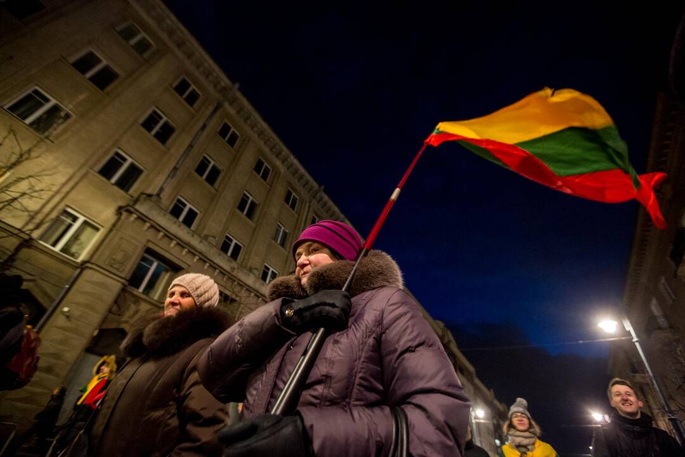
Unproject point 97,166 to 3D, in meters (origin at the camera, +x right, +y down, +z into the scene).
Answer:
(-9.12, -2.31, 10.90)

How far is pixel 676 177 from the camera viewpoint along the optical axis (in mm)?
12852

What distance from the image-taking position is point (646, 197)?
15.8 ft

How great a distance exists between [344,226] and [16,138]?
39.3ft

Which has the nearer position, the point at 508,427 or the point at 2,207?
the point at 508,427

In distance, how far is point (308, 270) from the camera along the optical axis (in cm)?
242

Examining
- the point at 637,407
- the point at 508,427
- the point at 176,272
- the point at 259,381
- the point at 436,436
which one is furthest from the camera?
the point at 176,272

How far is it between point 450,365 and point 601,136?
561 cm

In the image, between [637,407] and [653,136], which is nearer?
[637,407]

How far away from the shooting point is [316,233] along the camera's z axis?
109 inches

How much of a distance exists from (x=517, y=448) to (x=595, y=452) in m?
1.39

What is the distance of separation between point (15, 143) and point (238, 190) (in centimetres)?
883

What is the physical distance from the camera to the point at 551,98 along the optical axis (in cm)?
508

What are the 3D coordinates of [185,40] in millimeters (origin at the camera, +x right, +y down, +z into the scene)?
(-8272, -9876, 15398)

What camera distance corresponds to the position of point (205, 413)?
2039 millimetres

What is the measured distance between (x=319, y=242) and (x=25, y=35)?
14.4m

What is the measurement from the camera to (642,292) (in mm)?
18922

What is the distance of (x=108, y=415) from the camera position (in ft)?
7.39

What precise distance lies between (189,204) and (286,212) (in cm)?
738

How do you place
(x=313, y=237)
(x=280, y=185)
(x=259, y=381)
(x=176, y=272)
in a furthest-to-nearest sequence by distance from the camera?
(x=280, y=185) → (x=176, y=272) → (x=313, y=237) → (x=259, y=381)

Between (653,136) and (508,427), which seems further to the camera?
(653,136)

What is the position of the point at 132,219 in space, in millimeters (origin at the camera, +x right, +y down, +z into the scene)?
(-7903, -322, 10984)

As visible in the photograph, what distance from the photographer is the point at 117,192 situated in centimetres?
1123
